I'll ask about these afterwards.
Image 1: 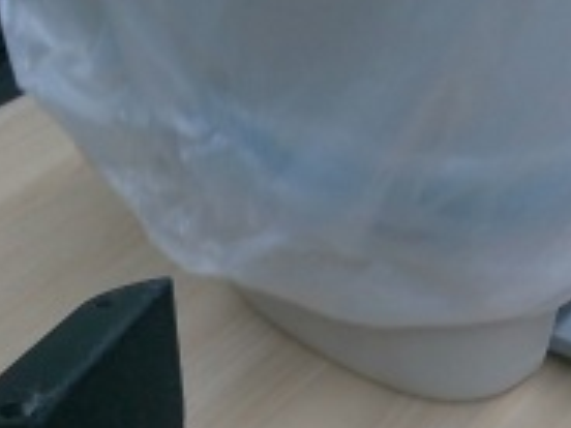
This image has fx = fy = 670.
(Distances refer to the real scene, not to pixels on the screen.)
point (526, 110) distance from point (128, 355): 11.8 centimetres
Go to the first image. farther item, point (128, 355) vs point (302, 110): Point (302, 110)
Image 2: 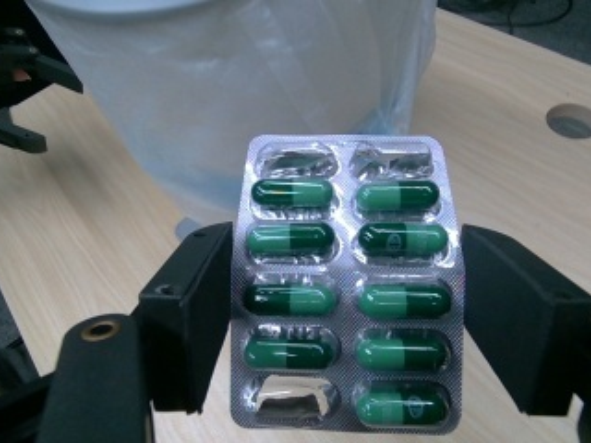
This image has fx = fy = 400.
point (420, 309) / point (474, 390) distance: 24.0 centimetres
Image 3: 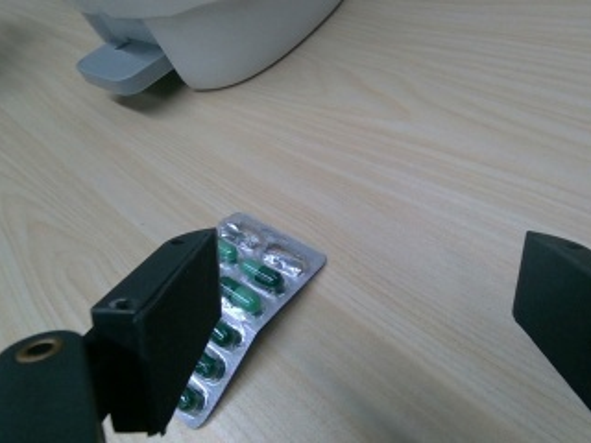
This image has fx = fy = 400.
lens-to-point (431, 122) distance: 19.7 centimetres
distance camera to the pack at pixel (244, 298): 15.4 centimetres
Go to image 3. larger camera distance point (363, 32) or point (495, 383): Point (363, 32)
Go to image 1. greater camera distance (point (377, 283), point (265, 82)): Point (377, 283)
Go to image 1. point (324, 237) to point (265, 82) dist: 4.8 centimetres
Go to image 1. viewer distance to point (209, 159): 19.2 centimetres
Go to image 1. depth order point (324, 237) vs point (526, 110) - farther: Point (324, 237)
